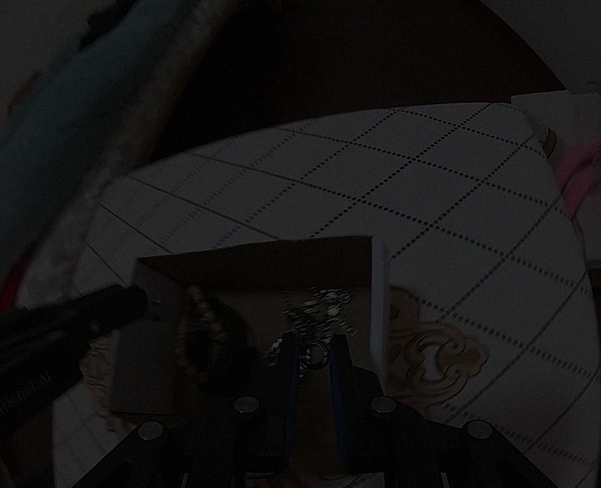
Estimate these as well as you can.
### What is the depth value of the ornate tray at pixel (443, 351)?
17.9 centimetres.

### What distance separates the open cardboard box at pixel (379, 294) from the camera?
14.1 centimetres.

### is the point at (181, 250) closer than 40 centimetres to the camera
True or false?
True.

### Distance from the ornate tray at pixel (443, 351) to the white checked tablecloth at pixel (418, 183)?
13.4 centimetres.

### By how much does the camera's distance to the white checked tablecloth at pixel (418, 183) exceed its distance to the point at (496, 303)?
6.1 centimetres.

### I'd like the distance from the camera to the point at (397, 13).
119.6 centimetres.

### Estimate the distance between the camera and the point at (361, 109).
94.0 centimetres.

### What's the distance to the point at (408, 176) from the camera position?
24.6 centimetres.

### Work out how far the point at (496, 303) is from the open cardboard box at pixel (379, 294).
10.4 centimetres.

